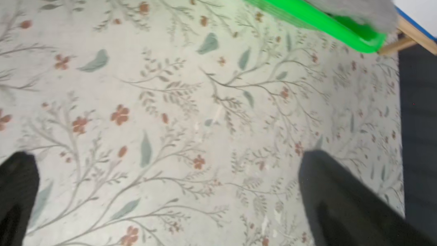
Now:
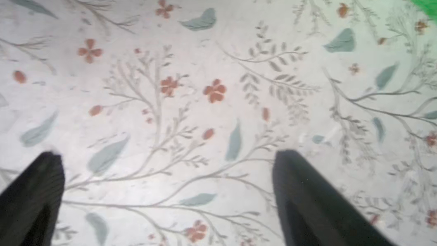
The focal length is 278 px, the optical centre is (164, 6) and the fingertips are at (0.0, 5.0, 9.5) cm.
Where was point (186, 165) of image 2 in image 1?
[109, 185]
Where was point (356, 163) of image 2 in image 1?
[239, 130]
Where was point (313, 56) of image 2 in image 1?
[190, 61]
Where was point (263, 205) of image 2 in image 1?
[180, 190]
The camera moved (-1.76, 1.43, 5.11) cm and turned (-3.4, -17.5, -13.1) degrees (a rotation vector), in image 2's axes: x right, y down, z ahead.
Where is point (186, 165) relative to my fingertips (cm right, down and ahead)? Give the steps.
In image 1: (109, 185)
Lens distortion: small, but non-square pixels can throw off triangulation
Estimated depth ≈ 19.7 cm
Right of the camera ≈ 1.5 cm
Down from the camera ≈ 10.6 cm
From the fingertips = (right, down, depth) - fingertips = (1.5, 10.6, 19.7) - (0.0, 5.0, 9.5) = (1.5, 5.6, 10.2) cm
Between the fingers? no
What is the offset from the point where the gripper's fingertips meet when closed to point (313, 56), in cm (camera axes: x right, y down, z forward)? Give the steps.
In image 1: (190, 61)
Lens distortion: small
With the camera's turn undone = (190, 61) rotated by (3.4, 17.5, 13.1) degrees = (267, 62)
Shift in x = 267 - 313 = -46 px
Pixels from centre = 267 - 164 = 103 px
Depth = (focal length * move right - pixels from centre * move ahead) / shift = (278 * (-1.76) - 103 * 5.11) / (-46) = (-489.28 - 526.33) / (-46) = -1015.61 / (-46) = 22.1 cm
Right of the camera ≈ 11.8 cm
Down from the camera ≈ 3.7 cm
From the fingertips = (right, down, depth) - fingertips = (11.8, 3.7, 22.1) - (0.0, 5.0, 9.5) = (11.8, -1.3, 12.6) cm
Between the fingers? no
